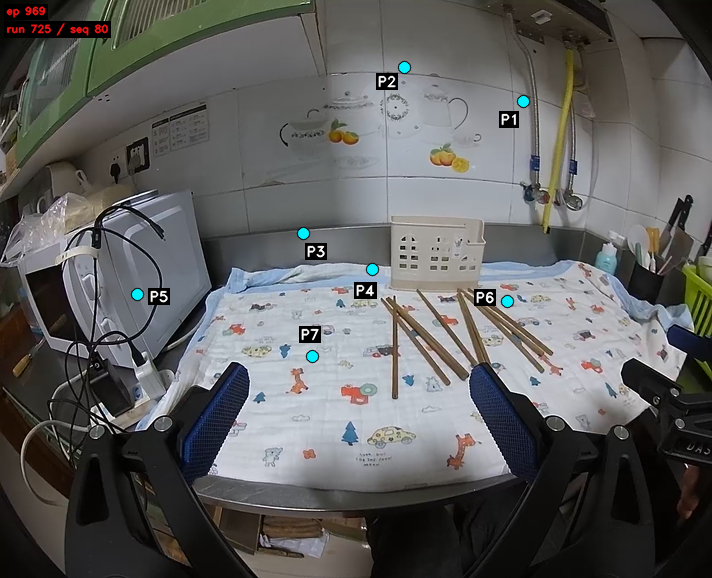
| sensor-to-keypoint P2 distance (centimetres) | 46.0 |
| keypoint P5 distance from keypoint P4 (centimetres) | 48.5 |
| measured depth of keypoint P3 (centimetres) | 59.8 |
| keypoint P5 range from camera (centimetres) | 33.0 |
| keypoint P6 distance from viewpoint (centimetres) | 50.3 |
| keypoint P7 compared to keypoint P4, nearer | keypoint P7 |
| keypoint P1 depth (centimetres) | 48.5 |
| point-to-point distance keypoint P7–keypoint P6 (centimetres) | 39.4 |
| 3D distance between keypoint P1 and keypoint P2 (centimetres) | 32.3 |
